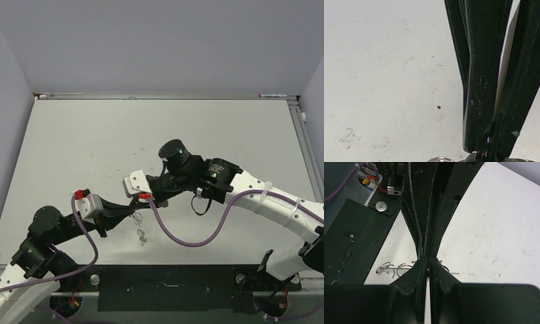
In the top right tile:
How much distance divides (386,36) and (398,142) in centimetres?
26.0

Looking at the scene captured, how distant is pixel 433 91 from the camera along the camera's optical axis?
0.524 metres

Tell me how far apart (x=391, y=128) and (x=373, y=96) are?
74 millimetres

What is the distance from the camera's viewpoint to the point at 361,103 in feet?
1.718

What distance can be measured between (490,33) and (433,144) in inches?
13.86

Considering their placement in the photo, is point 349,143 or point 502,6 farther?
point 349,143

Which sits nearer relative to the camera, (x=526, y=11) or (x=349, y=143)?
(x=526, y=11)

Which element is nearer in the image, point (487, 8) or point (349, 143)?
point (487, 8)

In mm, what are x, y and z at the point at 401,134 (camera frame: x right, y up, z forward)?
(-41, -74, 466)

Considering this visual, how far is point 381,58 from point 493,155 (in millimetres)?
497

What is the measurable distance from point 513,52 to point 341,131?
1.344 ft

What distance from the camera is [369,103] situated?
521mm

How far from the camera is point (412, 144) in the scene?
0.449m

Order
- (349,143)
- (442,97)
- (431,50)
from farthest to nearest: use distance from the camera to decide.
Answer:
(431,50)
(442,97)
(349,143)

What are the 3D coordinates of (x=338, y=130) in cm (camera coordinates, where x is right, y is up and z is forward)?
(-12.8, -7.1, 48.9)

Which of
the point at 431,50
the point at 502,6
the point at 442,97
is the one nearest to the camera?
the point at 502,6

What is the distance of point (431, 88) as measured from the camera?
52.9cm

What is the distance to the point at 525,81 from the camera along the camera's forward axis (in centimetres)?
11.2

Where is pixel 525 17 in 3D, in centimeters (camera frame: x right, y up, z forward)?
(3.1, 2.1, 11.0)

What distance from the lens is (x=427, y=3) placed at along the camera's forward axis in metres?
0.731

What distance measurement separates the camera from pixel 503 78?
0.393 feet

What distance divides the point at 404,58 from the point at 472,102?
48.3 centimetres

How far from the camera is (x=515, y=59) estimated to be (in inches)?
4.51
